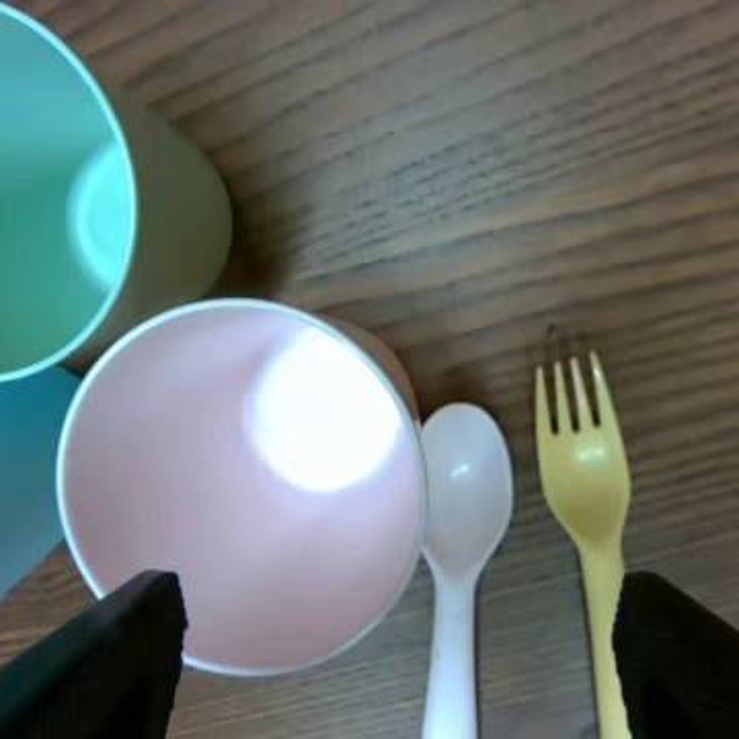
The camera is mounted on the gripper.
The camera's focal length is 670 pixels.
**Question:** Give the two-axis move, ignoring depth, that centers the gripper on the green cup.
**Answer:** Left: 11.0 centimetres; up: 3.4 centimetres

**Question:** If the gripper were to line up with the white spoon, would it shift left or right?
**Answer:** Right

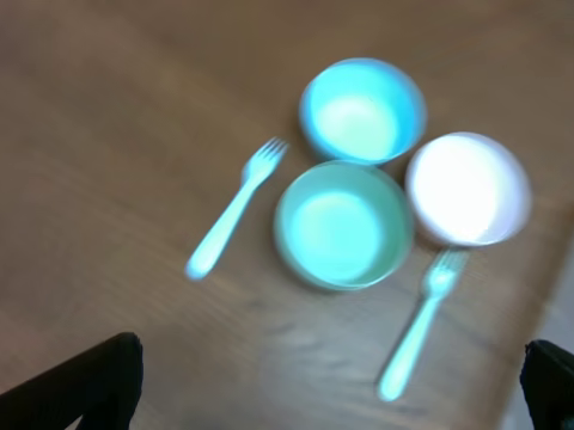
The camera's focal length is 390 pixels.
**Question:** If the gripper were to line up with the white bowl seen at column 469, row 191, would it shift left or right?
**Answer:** Right

